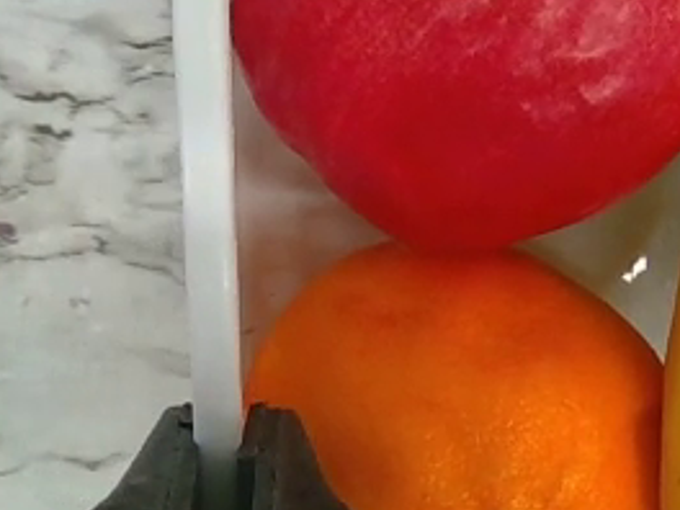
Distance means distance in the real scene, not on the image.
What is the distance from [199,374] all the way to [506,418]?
0.048 metres

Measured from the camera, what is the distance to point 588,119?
0.128m

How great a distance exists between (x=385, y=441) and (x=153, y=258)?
76mm

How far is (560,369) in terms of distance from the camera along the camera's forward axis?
0.487ft

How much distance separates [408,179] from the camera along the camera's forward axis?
0.445 feet

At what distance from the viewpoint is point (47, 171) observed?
0.634 feet

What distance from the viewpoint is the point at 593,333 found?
0.507 feet

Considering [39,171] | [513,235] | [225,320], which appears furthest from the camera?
[39,171]

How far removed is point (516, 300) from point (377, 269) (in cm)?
2.3

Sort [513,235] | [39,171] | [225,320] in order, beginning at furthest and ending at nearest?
[39,171], [513,235], [225,320]

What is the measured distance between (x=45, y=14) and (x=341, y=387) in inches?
3.55

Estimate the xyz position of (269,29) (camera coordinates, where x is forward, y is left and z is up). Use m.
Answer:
(0.134, 0.009, 0.029)

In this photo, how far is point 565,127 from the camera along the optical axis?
0.128 meters

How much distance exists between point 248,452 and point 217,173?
0.035 m

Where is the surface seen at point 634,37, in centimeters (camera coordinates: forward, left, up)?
(12.3, -3.5, 2.6)

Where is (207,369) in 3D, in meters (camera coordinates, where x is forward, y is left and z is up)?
(0.120, 0.016, -0.014)

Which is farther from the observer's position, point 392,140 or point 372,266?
point 372,266

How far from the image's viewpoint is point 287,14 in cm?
13.1

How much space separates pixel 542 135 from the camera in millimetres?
129

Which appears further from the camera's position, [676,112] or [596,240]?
[596,240]

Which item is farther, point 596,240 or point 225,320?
point 596,240

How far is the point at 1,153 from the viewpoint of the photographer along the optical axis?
0.191 meters

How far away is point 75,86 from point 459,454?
10.0cm
